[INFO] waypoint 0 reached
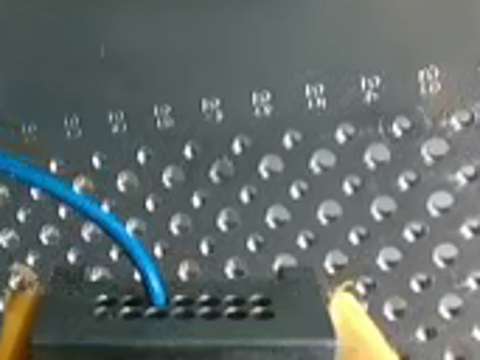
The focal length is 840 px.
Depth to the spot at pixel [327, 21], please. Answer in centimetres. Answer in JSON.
{"estimate_cm": 30.8}
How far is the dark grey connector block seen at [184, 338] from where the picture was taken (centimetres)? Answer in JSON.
{"estimate_cm": 10.8}
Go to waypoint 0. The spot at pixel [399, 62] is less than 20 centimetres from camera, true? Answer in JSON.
{"estimate": false}
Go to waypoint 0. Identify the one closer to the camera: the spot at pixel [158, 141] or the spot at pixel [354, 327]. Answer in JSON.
{"estimate": "spot at pixel [354, 327]"}
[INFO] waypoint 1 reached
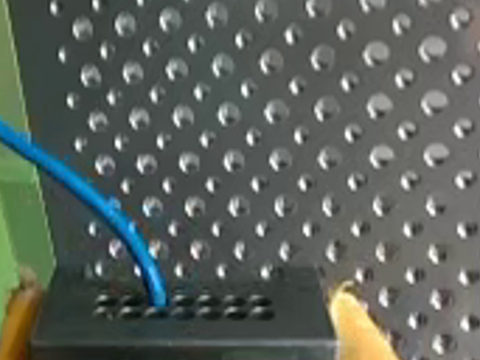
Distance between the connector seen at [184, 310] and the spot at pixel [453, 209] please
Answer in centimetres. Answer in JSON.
{"estimate_cm": 23.4}
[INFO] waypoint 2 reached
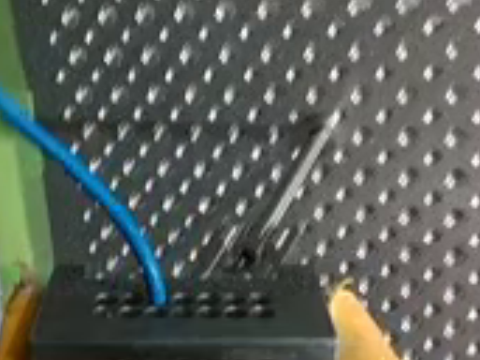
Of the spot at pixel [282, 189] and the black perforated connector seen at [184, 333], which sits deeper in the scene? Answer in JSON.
{"estimate": "spot at pixel [282, 189]"}
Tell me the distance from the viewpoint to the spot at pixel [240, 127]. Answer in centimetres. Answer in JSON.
{"estimate_cm": 41.2}
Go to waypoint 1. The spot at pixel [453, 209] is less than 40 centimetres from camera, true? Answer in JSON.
{"estimate": true}
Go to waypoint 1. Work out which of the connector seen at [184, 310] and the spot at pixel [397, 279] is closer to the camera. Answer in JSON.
{"estimate": "connector seen at [184, 310]"}
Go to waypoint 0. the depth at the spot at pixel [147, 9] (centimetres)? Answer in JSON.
{"estimate_cm": 32.2}
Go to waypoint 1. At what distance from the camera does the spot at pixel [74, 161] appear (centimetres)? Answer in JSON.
{"estimate_cm": 37.2}
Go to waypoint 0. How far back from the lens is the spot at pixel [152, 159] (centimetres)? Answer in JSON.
{"estimate_cm": 33.6}
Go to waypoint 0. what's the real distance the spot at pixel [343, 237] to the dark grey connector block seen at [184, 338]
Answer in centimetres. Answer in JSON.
{"estimate_cm": 22.1}
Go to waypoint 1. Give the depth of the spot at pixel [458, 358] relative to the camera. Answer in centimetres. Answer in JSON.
{"estimate_cm": 35.1}
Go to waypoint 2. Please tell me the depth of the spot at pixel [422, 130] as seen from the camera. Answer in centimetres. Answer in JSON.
{"estimate_cm": 38.4}
